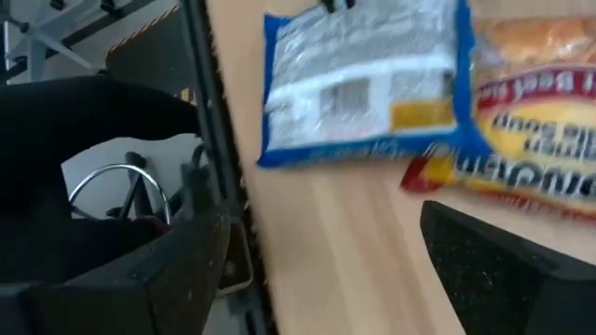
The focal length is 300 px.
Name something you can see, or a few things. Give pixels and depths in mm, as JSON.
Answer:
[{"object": "orange packet", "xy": [535, 177], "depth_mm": 140}]

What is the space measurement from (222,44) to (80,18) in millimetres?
1691

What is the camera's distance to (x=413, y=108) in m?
0.15

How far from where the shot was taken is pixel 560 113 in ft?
0.46

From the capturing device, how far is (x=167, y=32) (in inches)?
50.75

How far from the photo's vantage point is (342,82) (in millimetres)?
175

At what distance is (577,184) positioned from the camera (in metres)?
0.13

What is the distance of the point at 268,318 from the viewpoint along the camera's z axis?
20.2 centimetres

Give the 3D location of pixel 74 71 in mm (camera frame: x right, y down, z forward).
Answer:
(-1070, -465, 1427)

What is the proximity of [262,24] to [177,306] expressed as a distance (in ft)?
0.77

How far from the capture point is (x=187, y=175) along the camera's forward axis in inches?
8.11

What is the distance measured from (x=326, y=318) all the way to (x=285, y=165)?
0.334 feet

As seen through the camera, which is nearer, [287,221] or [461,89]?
[461,89]

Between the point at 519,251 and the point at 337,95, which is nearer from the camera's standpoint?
the point at 519,251

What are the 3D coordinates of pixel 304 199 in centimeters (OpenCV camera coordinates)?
(0.4, 2.1, 21.0)

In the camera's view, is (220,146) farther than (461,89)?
Yes

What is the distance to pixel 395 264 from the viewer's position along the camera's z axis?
18.3 cm

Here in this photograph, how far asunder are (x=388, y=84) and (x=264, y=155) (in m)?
0.09
